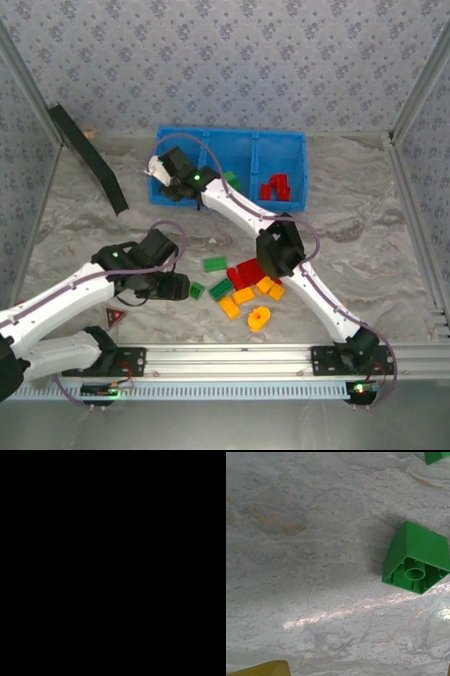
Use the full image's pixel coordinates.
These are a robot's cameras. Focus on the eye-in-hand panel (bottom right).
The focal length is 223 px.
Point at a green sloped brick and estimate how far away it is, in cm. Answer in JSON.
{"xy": [416, 556], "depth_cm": 12.4}
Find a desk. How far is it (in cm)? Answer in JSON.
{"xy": [295, 565], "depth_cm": 14.3}
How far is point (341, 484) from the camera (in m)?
0.136
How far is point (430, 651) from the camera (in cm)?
18.4
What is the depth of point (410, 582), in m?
0.153
